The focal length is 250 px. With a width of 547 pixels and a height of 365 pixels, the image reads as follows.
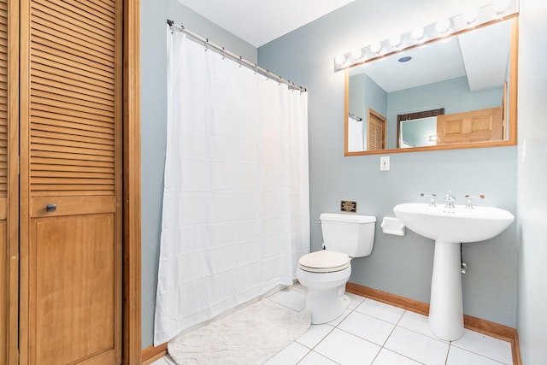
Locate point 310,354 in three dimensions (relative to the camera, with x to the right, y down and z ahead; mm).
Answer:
(210, 972, 1441)

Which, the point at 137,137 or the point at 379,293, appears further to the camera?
the point at 379,293

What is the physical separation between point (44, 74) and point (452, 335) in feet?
8.38

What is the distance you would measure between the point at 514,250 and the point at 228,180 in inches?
72.9

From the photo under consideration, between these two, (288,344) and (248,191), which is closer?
(288,344)

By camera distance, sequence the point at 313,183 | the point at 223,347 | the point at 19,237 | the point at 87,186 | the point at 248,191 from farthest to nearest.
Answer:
the point at 313,183
the point at 248,191
the point at 223,347
the point at 87,186
the point at 19,237

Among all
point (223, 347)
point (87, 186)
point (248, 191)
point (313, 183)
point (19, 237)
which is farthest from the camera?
point (313, 183)

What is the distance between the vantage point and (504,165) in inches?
61.5

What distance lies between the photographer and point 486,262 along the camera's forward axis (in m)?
1.64

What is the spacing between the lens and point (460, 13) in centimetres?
172

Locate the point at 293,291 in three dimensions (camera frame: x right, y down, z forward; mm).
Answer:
(180, 972, 2281)

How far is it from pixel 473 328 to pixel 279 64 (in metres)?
2.75

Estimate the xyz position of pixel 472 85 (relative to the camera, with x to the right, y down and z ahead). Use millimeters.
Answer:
(1322, -643, 1695)

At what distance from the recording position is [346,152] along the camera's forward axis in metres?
2.23

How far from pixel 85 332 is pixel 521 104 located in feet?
8.29

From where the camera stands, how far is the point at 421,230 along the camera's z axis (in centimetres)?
150

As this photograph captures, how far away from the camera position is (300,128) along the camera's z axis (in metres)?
2.43

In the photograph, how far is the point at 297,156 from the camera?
2.43m

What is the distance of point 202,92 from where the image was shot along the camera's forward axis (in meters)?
1.66

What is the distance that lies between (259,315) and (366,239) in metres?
1.00

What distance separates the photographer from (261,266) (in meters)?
2.09

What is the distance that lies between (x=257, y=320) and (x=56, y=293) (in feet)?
3.82

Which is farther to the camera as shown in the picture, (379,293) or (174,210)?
(379,293)
